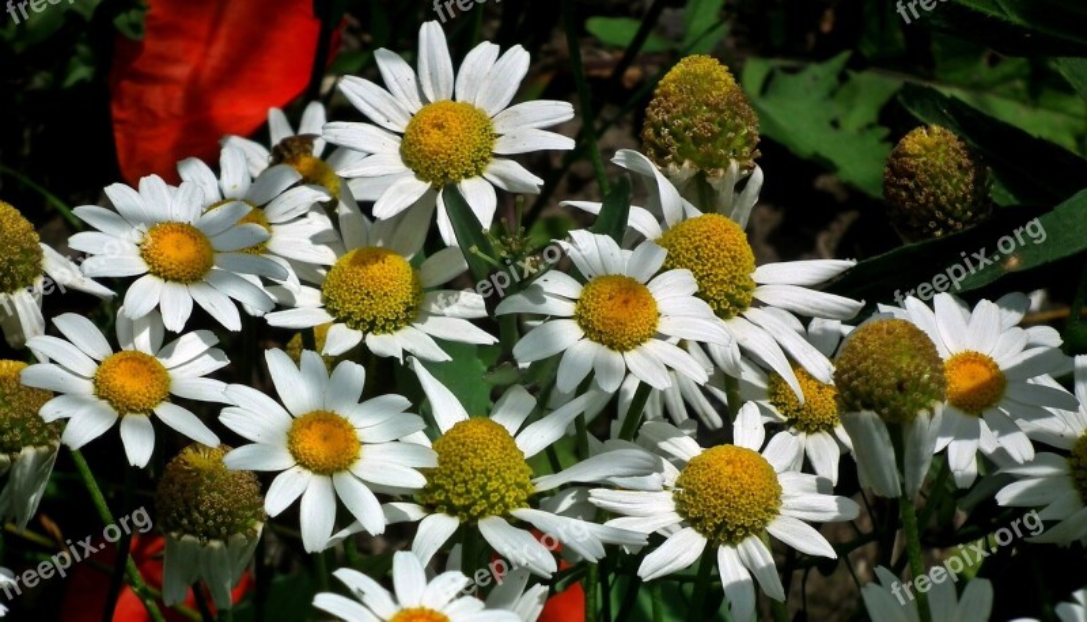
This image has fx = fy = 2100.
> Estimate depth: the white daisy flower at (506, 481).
21.8 cm
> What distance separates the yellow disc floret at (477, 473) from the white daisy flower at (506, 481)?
0.3 cm
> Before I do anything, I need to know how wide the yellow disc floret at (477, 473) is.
1.1 cm
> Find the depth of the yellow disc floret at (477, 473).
21.8 cm
